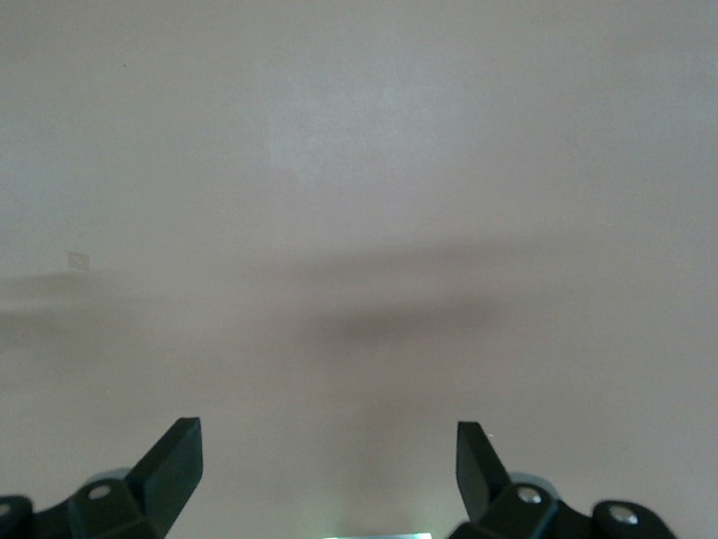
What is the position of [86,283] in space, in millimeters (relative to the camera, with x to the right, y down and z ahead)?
(-380, 17, 595)

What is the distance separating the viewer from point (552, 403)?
0.612m

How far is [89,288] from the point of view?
1.957 feet

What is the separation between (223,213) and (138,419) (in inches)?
13.26

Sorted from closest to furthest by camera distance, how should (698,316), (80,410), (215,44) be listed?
(215,44) → (698,316) → (80,410)

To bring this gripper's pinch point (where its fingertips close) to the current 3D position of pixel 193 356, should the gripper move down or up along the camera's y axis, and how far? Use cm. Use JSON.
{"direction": "down", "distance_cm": 6.1}

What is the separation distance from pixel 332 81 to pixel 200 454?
475mm

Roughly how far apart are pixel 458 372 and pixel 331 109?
0.389m

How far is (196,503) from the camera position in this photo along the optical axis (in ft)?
2.184

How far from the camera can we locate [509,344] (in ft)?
1.954

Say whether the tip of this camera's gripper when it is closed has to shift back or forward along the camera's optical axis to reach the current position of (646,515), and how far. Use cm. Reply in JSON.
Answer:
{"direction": "back", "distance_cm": 7.0}

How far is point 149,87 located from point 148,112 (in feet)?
0.102

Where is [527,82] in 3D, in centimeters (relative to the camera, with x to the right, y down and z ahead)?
(20.2, -22.9, 52.4)

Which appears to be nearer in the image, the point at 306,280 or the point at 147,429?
the point at 306,280

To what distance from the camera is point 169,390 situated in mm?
626

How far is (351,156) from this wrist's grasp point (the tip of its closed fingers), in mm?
436

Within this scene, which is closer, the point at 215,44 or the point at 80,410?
the point at 215,44

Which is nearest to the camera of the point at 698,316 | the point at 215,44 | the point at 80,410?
the point at 215,44

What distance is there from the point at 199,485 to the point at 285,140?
527mm

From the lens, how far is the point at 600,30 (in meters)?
0.510

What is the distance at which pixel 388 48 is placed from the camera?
0.521 meters

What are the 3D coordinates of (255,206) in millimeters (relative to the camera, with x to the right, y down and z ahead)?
(-139, -85, 566)

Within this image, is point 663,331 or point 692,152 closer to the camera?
point 692,152

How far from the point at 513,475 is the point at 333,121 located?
1.839ft

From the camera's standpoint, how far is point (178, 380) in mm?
622

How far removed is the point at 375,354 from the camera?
1.983 feet

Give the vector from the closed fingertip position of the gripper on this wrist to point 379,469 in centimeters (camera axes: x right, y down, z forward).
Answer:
(3.7, 23.6, 48.0)
